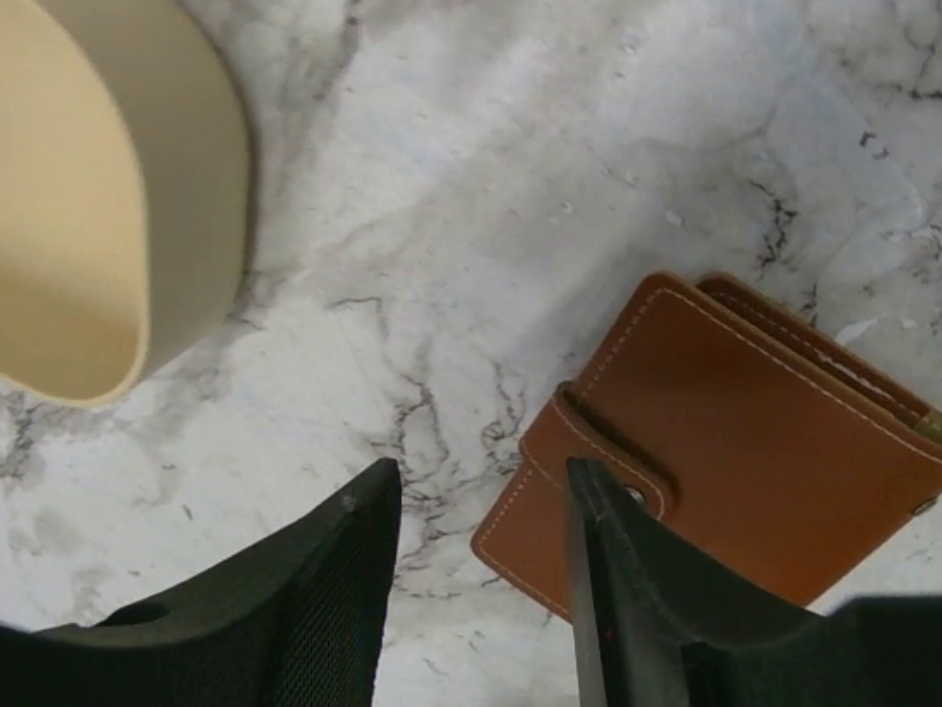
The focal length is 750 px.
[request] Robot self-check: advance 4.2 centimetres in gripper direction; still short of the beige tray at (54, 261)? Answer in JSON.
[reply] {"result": true}
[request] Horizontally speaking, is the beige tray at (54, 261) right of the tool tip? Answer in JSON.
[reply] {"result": false}
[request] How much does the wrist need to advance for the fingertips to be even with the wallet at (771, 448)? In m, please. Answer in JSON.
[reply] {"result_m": 0.010}
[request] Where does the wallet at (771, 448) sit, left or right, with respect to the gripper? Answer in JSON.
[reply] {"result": "right"}
